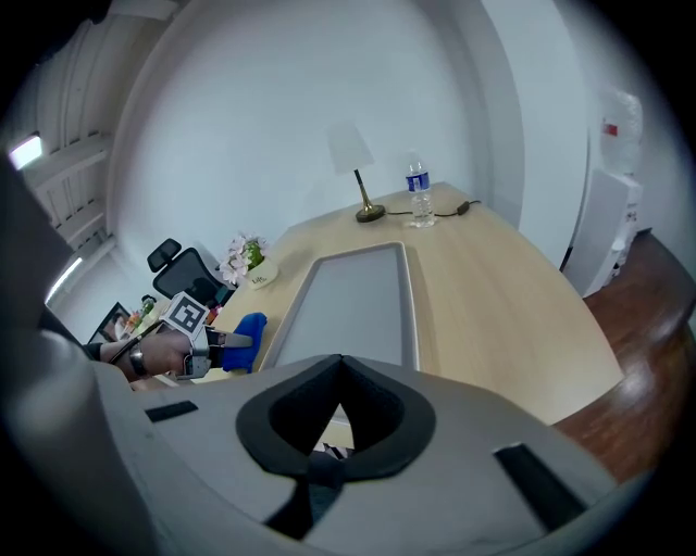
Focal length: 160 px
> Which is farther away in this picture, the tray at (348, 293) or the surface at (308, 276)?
The surface at (308, 276) is farther.
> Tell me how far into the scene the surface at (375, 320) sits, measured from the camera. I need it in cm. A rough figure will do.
28 cm, roughly.
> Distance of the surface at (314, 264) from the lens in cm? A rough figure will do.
I'd estimate 49 cm.
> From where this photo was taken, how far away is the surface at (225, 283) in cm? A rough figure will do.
Approximately 147 cm.
